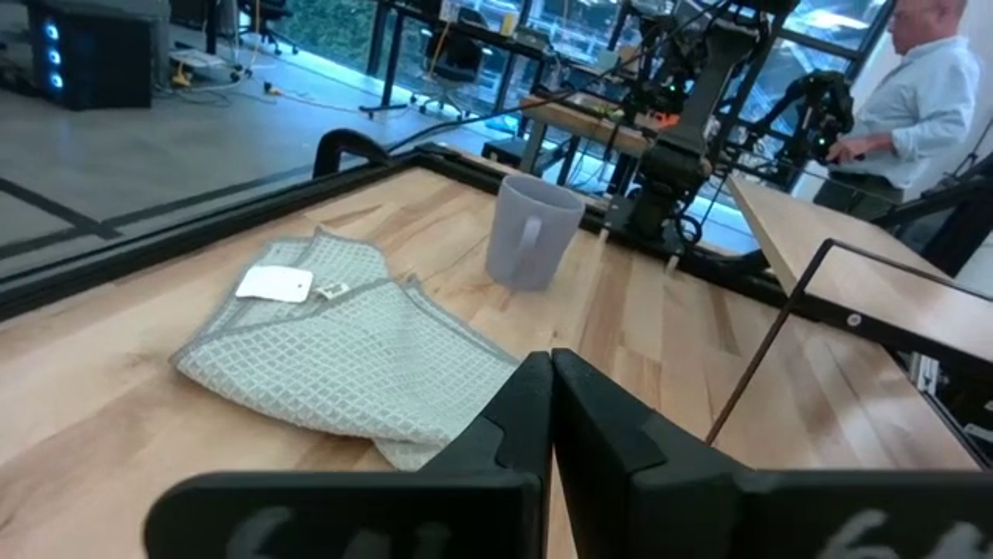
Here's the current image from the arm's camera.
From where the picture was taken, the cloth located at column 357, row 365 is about 31.2 centimeters away.
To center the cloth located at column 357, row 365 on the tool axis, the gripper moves 10.0 centimeters to the left and 9.8 centimeters down.
